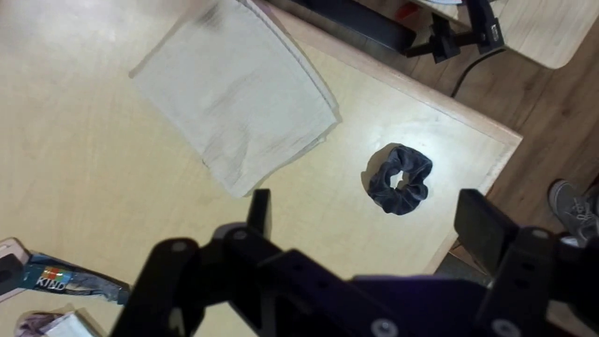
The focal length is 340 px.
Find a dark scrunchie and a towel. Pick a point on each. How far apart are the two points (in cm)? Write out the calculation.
Dark scrunchie: pixel (398, 200), depth ≈ 50.1 cm
Towel: pixel (227, 77), depth ≈ 45.3 cm
Offset across the image ≈ 29.1 cm
Depth offset = 50.1 - 45.3 = 4.8 cm
Distance = sqrt(offset across the image^2 + depth offset^2) = sqrt(29.1^2 + 4.8^2) = 29.5 cm
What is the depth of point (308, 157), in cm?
49.4
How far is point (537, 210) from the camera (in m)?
1.44
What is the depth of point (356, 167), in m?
0.50
